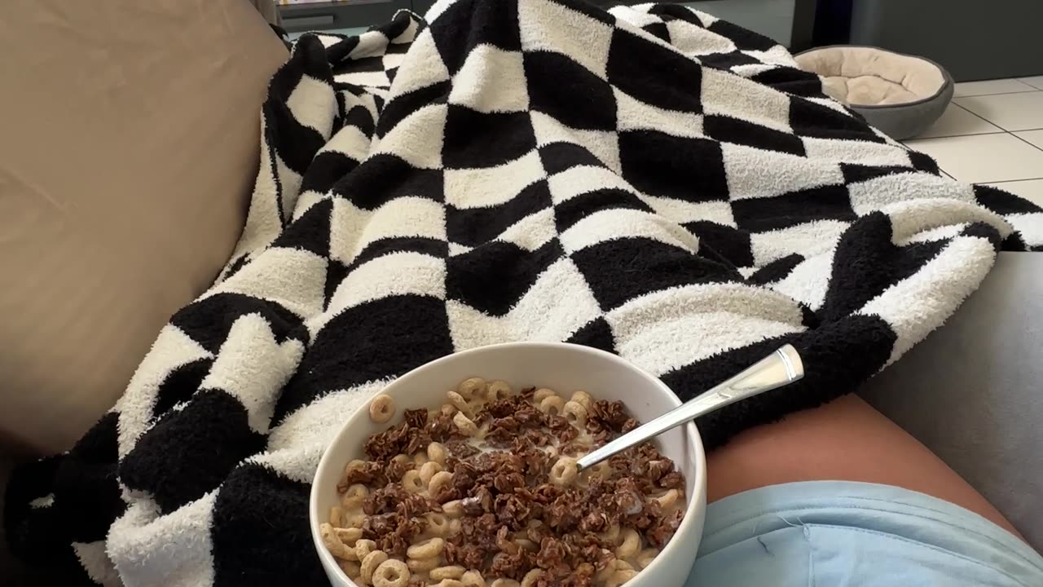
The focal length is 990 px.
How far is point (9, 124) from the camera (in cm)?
46.0
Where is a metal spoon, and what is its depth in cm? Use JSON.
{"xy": [711, 401], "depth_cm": 38.5}
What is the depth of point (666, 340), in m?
0.45
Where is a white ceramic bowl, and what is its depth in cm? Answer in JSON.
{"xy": [528, 374], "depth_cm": 42.8}
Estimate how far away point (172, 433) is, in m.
0.42
